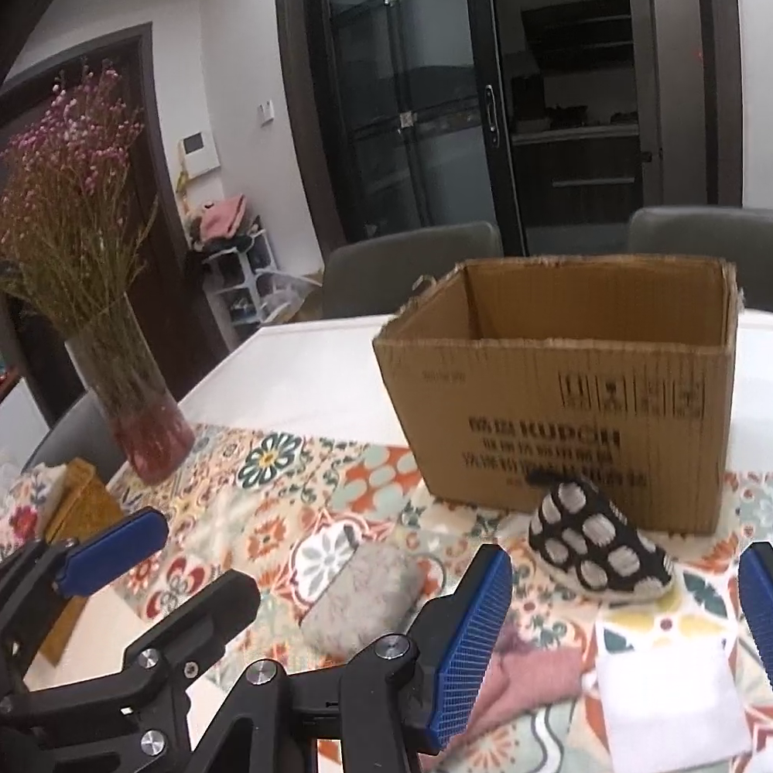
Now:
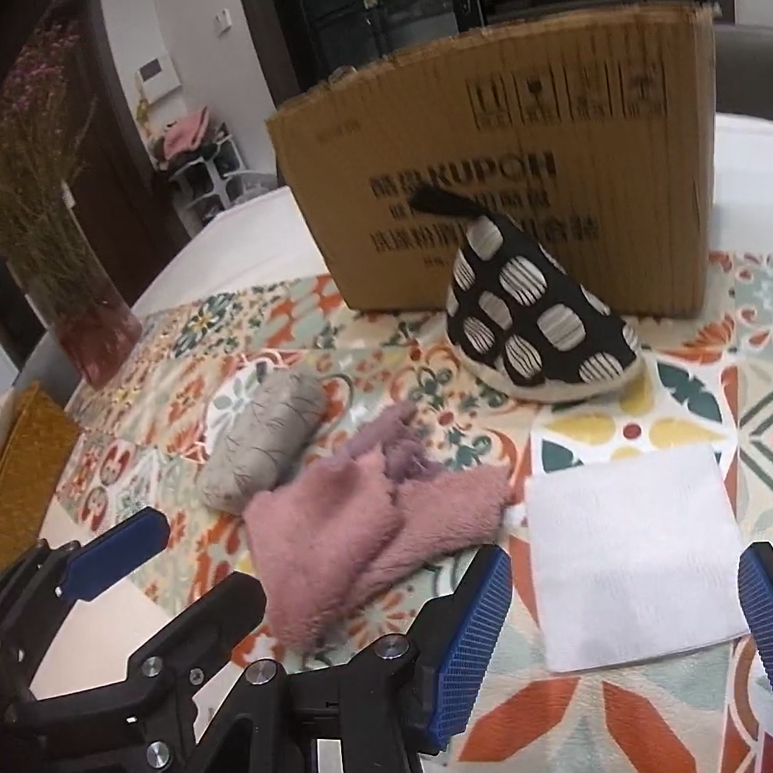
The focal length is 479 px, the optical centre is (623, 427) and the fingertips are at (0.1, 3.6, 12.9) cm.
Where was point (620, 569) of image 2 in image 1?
[660, 717]
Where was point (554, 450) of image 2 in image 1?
[612, 636]
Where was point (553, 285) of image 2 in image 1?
[619, 533]
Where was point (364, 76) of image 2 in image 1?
[473, 346]
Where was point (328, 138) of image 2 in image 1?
[434, 378]
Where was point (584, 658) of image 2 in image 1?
[637, 769]
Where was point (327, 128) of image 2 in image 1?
[434, 371]
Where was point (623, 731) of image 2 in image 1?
out of view
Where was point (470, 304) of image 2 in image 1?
[553, 532]
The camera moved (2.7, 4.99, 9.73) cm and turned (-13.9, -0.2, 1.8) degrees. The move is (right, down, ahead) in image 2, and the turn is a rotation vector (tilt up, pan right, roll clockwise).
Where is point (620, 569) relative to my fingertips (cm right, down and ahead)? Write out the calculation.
Same point in image 1: (660, 717)
Lens distortion: too large to triangulate
Estimated depth ≈ 16.5 cm
Right of the camera = (x − centre x) × depth ÷ focal length = (620 − 623) × 16.5 ÷ 479 = -0.1 cm
Down from the camera = (y − centre y) × depth ÷ focal length = (569 − 427) × 16.5 ÷ 479 = 4.9 cm
Offset = (right, down, depth) − fingertips = (-0.1, 4.9, 16.5) − (0.1, 3.6, 12.9) = (-0.2, 1.3, 3.6) cm
Is that point where the fingertips would close? no
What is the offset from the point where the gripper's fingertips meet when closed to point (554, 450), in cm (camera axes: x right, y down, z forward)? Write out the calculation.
Same point in image 1: (612, 636)
Lens distortion: small
Corrected for the turn = (612, 636) rotated by (13.9, 0.2, -1.8) degrees = (619, 509)
Disparity in x = 619 − 554 = 65 px
Pixels from centre = 619 − 623 = -4 px
Depth = (focal length × move right − pixels from centre × move ahead) ÷ disparity = (479 × 2.7 − (-4) × 9.73) ÷ 65 = (1293.3 − (-38.92)) ÷ 65 = 1332.22 ÷ 65 = 20.5 cm
Right of the camera = (x − centre x) × depth ÷ focal length = (554 − 623) × 20.5 ÷ 479 = -3.0 cm
Down from the camera = (y − centre y) × depth ÷ focal length = (450 − 427) × 20.5 ÷ 479 = 1.0 cm
Offset = (right, down, depth) − fingertips = (-3.0, 1.0, 20.5) − (0.1, 3.6, 12.9) = (-3.1, -2.6, 7.6) cm
Is that point where the fingertips would close? no
